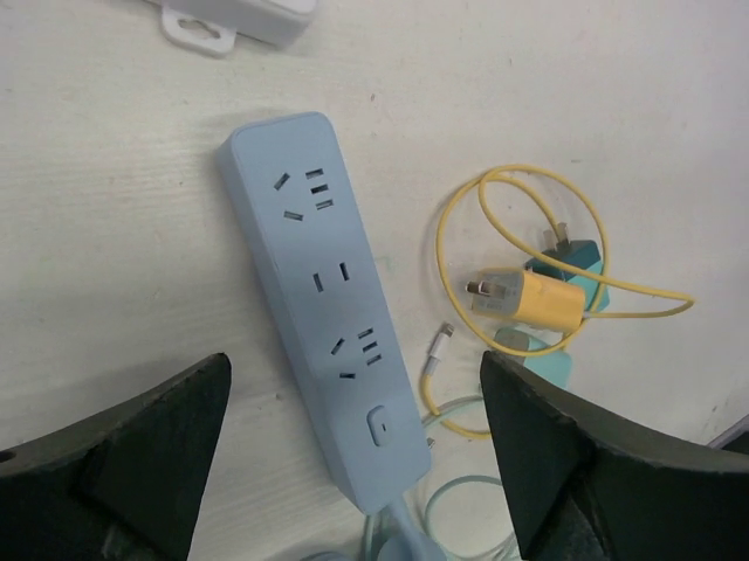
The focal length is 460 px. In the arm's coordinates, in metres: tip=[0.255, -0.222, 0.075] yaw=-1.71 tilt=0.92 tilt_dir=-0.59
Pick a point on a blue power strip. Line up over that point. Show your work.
Blue power strip: at (328, 303)
Where the gripper would land: (309, 340)
Error right in the image ≈ 0.008 m
Error up in the image ≈ 0.015 m
Image right, in the arm's axes = (cos(yaw), sin(yaw)) = (cos(-1.71), sin(-1.71)) = (-0.139, -0.990)
Image up, in the arm's axes = (-sin(yaw), cos(yaw)) = (0.990, -0.139)
Move = error right × image right + error up × image up = 0.008 × (-0.139, -0.990) + 0.015 × (0.990, -0.139) = (0.014, -0.010) m
Goal = tip + move = (0.255, -0.222) + (0.014, -0.010) = (0.269, -0.232) m
Distance to move = √(0.014² + (-0.010)²) = 0.017 m
Lined up before moving (within 0.02 m)? 0.017 < 0.02, so yes
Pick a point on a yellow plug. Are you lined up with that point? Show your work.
Yellow plug: at (533, 298)
Where the gripper would land: (309, 340)
Error right in the image ≈ 0.113 m
Error up in the image ≈ 0.015 m
Image right, in the arm's axes = (cos(yaw), sin(yaw)) = (cos(-1.71), sin(-1.71)) = (-0.139, -0.990)
Image up, in the arm's axes = (-sin(yaw), cos(yaw)) = (0.990, -0.139)
Move = error right × image right + error up × image up = 0.113 × (-0.139, -0.990) + 0.015 × (0.990, -0.139) = (-0.001, -0.114) m
Goal = tip + move = (0.255, -0.222) + (-0.001, -0.114) = (0.254, -0.336) m
Distance to move = √((-0.001)² + (-0.114)²) = 0.114 m
Lined up (within 0.02 m)? 0.114 ≥ 0.02, so no
